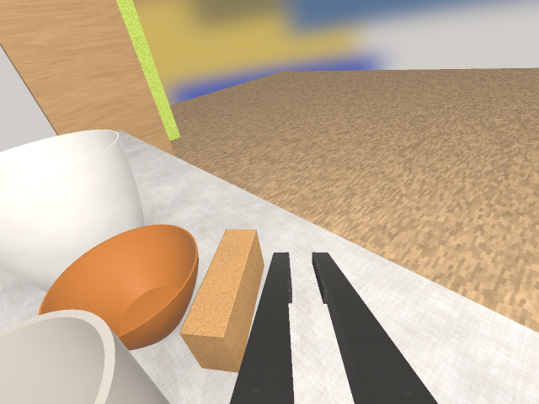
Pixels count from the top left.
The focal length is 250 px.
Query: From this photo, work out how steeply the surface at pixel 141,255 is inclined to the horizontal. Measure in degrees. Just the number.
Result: 64
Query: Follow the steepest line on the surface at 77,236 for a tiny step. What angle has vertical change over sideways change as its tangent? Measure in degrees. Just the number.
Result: 80
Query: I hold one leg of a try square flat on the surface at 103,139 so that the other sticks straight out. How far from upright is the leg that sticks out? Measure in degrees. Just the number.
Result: 87
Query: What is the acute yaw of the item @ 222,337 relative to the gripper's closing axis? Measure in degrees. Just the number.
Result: 82
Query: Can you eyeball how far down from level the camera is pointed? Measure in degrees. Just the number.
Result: 34
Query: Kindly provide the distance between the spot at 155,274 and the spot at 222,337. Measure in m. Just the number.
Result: 0.11
